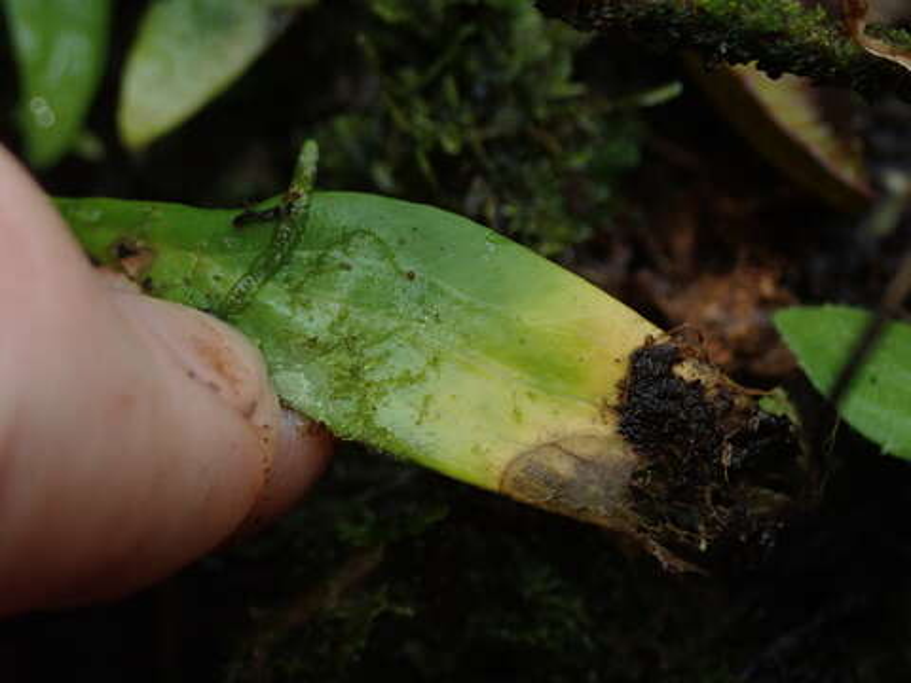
the clump of dark soil est. width ... 1.2 centimetres.
distance between the yellow-green leaf sheath at (469,359) and the clump of dark soil at (706,460) ... 1.7 centimetres.
estimated depth of the yellow-green leaf sheath at (469,359) ... 10.3 centimetres.
range to the clump of dark soil ... 10.2 centimetres.
